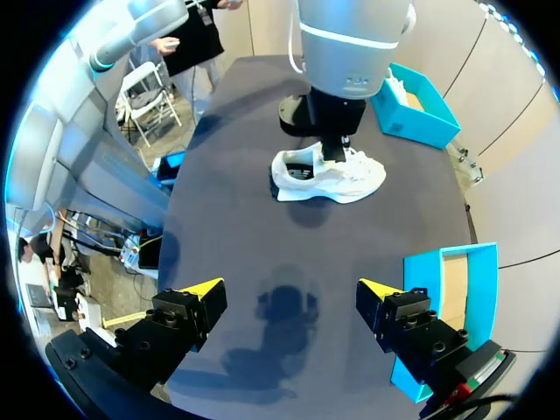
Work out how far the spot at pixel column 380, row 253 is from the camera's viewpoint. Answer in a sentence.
The depth of the spot at pixel column 380, row 253 is 0.409 m.
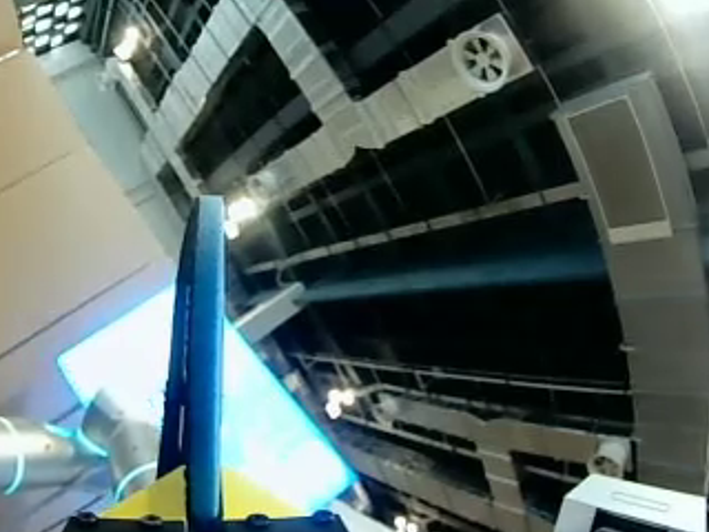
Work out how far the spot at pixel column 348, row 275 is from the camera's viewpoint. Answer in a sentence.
The depth of the spot at pixel column 348, row 275 is 6.156 m.
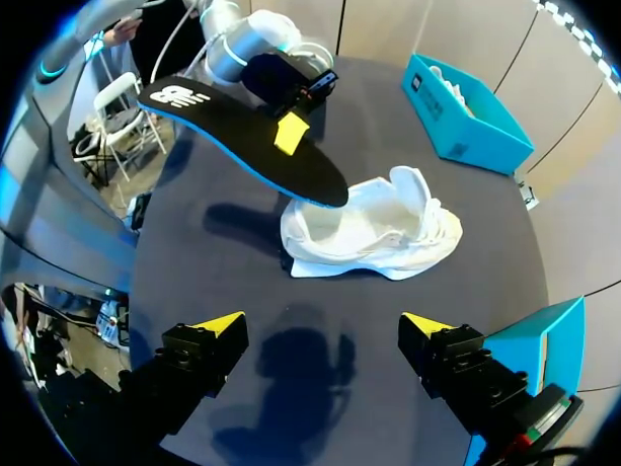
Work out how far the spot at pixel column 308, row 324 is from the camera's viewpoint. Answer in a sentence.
The depth of the spot at pixel column 308, row 324 is 0.280 m.
